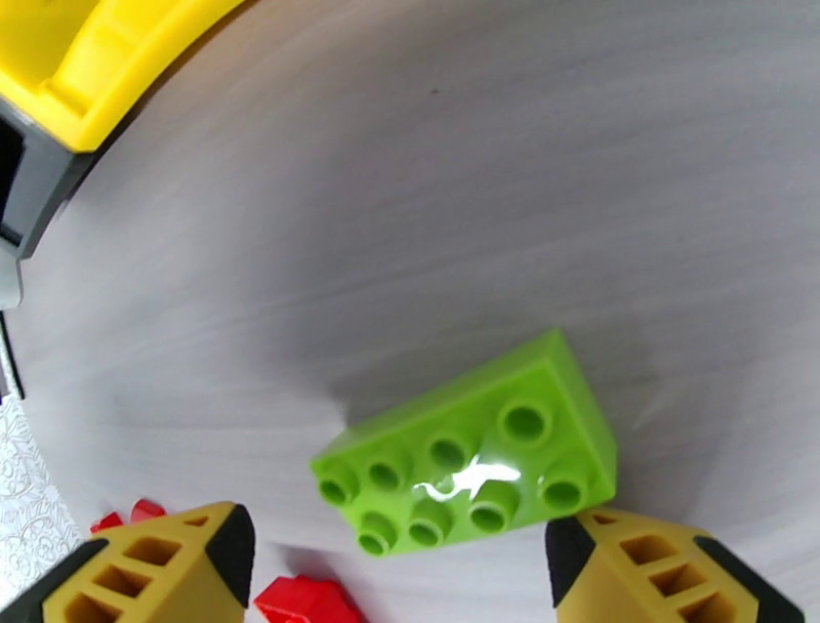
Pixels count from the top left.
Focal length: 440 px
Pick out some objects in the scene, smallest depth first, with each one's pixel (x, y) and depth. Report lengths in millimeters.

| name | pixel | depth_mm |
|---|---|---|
| green toy brick | [522, 438] | 69 |
| red toy brick | [301, 598] | 128 |
| red toy brick | [144, 509] | 196 |

